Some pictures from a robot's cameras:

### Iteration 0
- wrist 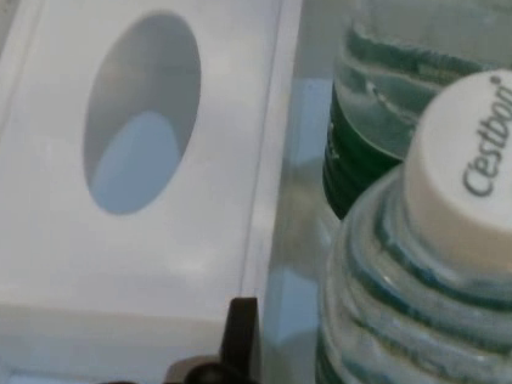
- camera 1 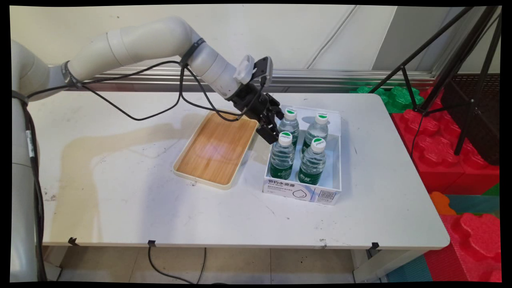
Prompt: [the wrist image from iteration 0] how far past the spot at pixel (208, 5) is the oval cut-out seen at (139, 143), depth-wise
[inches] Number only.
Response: 2.1


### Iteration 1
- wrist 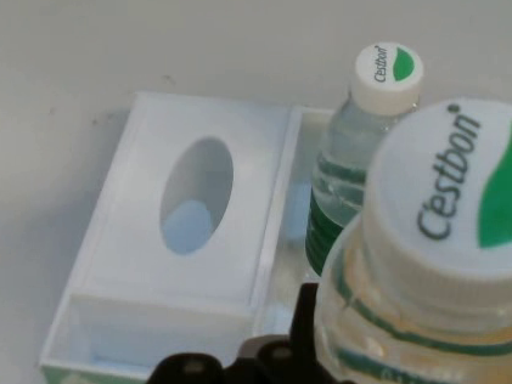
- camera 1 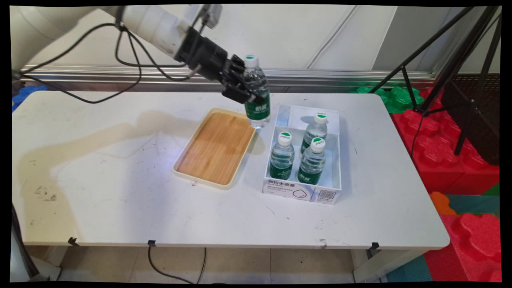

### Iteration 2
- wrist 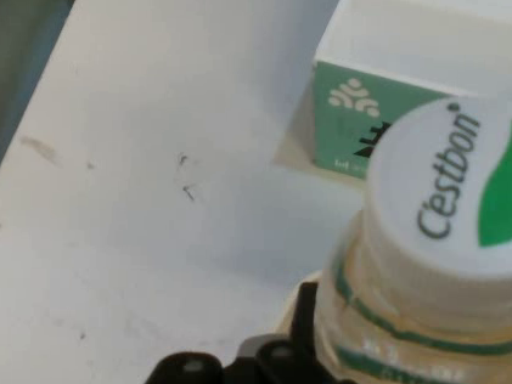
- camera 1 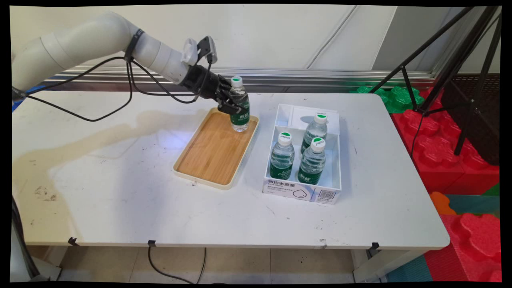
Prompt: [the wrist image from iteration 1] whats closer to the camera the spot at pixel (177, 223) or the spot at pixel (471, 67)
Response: spot at pixel (177, 223)

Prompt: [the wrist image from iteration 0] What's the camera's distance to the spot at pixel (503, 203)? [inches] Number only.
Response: 4.5

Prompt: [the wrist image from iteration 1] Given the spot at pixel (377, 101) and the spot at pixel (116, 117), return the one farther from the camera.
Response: spot at pixel (116, 117)

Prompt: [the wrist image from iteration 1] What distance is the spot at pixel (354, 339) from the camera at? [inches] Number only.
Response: 5.5

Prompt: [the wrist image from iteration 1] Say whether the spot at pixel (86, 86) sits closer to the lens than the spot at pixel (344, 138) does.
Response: no

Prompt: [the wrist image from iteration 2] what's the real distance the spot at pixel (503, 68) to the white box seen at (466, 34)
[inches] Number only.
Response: 0.9

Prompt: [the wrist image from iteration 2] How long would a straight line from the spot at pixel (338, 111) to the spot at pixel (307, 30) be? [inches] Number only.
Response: 4.2

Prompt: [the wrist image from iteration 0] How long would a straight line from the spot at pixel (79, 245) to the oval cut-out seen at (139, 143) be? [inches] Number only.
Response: 4.3

